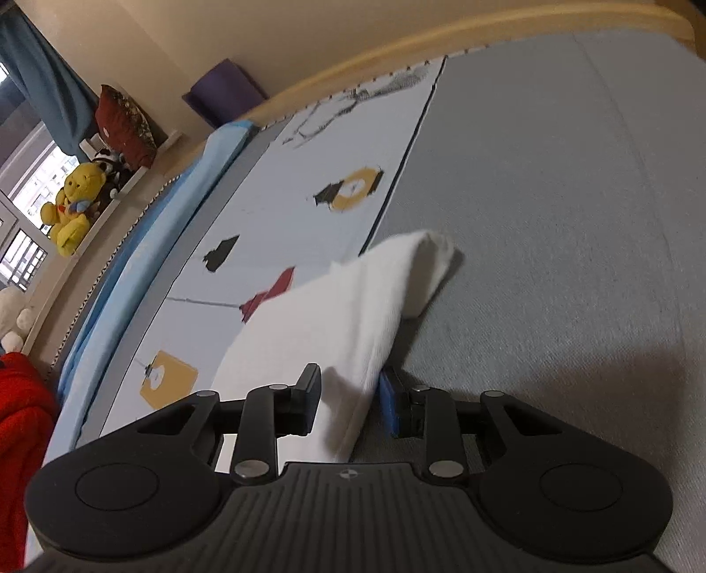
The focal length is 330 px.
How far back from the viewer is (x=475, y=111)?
271mm

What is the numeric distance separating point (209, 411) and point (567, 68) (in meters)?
0.422

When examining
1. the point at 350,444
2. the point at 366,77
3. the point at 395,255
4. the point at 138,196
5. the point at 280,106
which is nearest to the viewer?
the point at 350,444

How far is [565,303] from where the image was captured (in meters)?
0.135

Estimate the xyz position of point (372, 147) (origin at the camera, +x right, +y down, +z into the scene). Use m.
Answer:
(0.025, -0.161, 0.333)

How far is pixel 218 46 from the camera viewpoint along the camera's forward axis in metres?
0.868

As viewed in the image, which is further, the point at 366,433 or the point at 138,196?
the point at 138,196

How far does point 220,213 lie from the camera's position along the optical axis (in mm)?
477

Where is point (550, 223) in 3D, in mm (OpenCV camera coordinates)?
(117, -42, 163)

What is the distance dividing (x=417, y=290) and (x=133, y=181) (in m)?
1.250

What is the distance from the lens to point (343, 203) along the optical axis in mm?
294

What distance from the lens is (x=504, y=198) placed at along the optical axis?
19.3cm

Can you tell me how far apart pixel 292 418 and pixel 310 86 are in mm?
634

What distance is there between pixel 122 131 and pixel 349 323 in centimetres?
130.9

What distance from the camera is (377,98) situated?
41.7 cm

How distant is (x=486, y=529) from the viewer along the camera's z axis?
4.0 cm

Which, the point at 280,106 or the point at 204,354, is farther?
the point at 280,106
